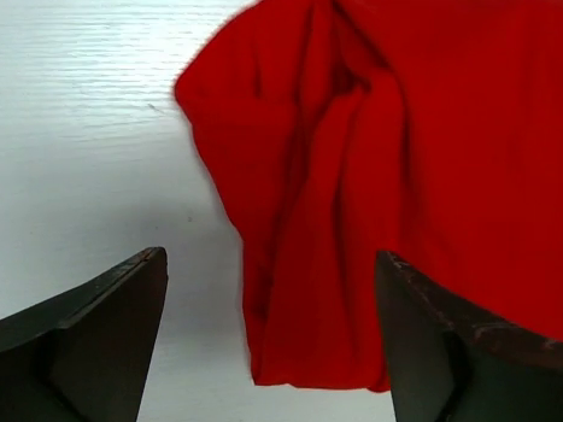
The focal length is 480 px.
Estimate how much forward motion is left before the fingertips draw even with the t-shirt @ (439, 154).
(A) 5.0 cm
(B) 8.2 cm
B
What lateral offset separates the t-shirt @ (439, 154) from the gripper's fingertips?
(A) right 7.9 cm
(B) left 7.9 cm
A
